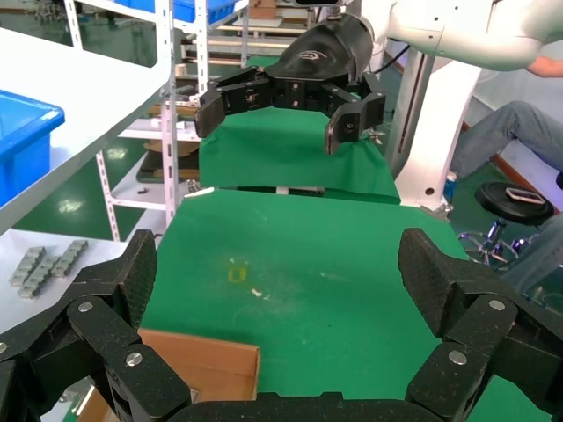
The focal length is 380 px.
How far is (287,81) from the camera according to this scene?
1.090 ft

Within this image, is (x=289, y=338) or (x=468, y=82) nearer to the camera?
(x=289, y=338)

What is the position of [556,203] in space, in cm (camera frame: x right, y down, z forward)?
(173.7, -4.6, 256.2)

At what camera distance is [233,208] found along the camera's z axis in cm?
84.4

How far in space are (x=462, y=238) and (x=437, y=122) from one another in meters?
0.826

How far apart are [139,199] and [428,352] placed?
56.30 inches

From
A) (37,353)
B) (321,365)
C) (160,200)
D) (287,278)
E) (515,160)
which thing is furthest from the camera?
(515,160)

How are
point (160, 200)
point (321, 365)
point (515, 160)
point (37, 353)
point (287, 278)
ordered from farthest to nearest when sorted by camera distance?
point (515, 160), point (160, 200), point (287, 278), point (321, 365), point (37, 353)

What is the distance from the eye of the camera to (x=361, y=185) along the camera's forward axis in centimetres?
140.7

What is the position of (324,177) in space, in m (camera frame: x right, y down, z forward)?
(0.153, -0.123, 1.422)

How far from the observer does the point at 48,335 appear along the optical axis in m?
0.096

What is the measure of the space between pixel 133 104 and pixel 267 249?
352mm

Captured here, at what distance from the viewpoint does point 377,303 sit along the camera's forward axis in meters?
0.642

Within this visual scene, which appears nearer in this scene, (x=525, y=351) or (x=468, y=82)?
(x=525, y=351)

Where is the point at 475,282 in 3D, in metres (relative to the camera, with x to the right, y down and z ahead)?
(0.060, 0.022, 0.124)

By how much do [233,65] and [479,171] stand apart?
6.949 ft

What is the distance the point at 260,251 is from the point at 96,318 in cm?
63.1

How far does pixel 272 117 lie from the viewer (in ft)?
4.605

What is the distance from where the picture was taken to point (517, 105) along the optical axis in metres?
1.983

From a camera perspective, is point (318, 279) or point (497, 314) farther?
point (318, 279)

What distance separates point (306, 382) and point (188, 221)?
1.362ft

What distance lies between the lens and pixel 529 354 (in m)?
0.102

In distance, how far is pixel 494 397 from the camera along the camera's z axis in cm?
51.6
